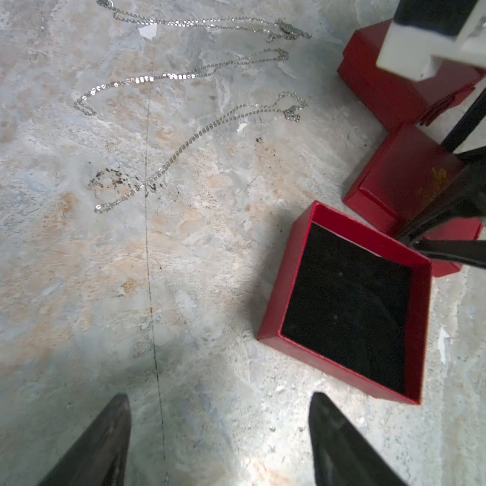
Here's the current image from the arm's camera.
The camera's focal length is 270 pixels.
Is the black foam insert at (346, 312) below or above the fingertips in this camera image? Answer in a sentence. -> In the camera image, the black foam insert at (346, 312) is above the fingertips.
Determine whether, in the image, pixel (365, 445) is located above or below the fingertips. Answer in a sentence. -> In the image, pixel (365, 445) is below the fingertips.
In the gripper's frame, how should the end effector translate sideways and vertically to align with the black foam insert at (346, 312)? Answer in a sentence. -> You'd move 8.0cm right and 2.3cm down.
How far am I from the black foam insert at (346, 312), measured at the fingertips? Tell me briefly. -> approx 11.1cm
